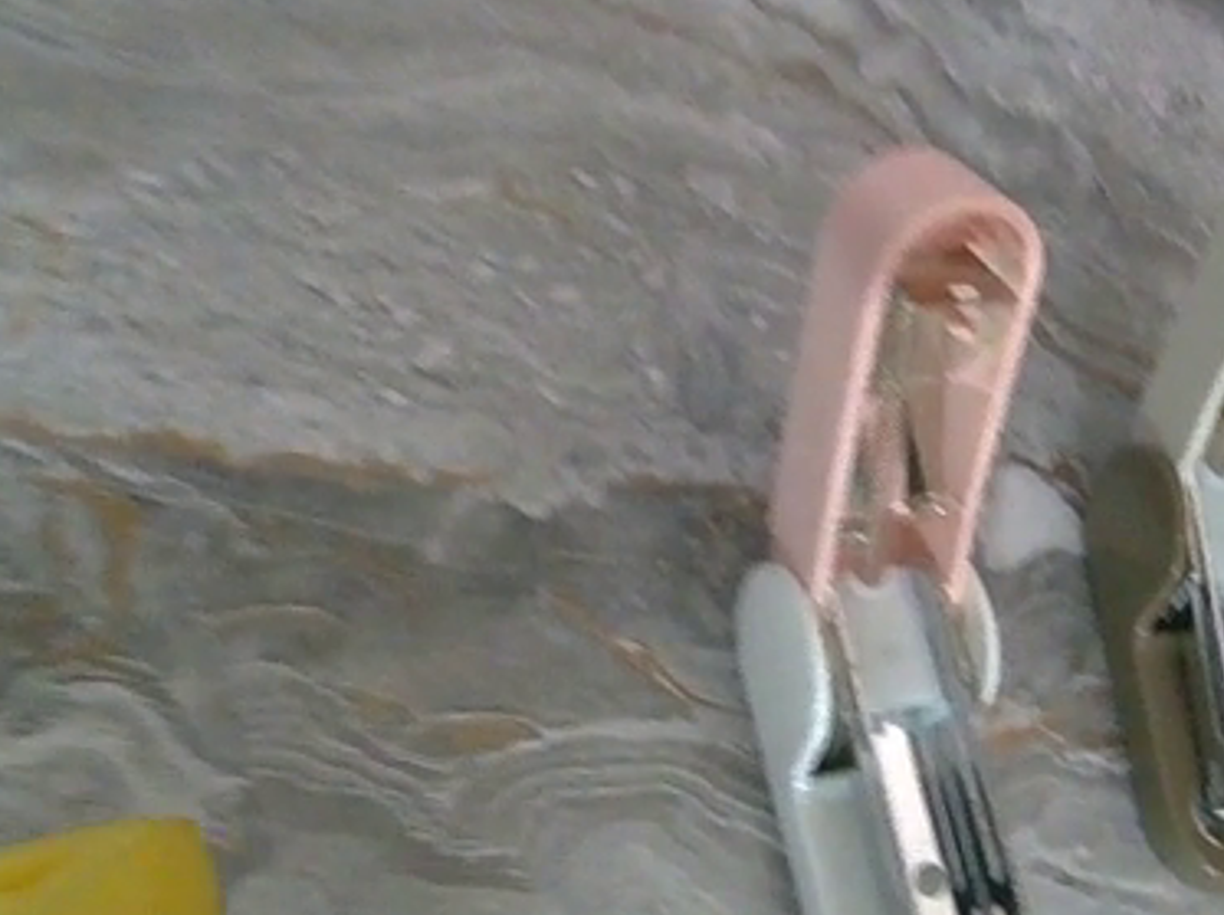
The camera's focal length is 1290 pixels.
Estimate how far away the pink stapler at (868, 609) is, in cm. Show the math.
Actual size ≈ 3.4 cm
Endpoints: (740, 608), (992, 610)
Apparent size = sqrt((992 - 740)^2 + (610 - 608)^2) = 252 px
Depth = focal length * actual size / apparent size = 1290 * 3.4 / 252 = 17.4 cm
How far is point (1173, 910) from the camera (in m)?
0.187
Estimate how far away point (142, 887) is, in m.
0.084
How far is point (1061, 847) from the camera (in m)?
0.186
